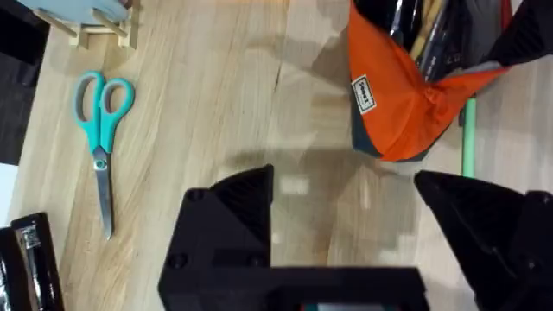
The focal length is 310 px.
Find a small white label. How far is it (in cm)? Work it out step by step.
Position in the image: (361, 86)
Edge pixels: (357, 78), (368, 110)
Size in pixels = sqrt((368 - 357)^2 + (110 - 78)^2) = 34 px
Physical size ≈ 3.5 cm
Distance from the camera = focal length * physical size / size in pixels = 310 * 3.5 / 34 = 31.9 cm
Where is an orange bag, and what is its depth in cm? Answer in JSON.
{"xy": [408, 108], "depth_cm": 28.8}
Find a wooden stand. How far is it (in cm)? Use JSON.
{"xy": [125, 29], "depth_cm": 39.4}
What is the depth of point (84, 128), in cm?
38.9
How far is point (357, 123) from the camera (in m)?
0.360
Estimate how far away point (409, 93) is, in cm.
28.3
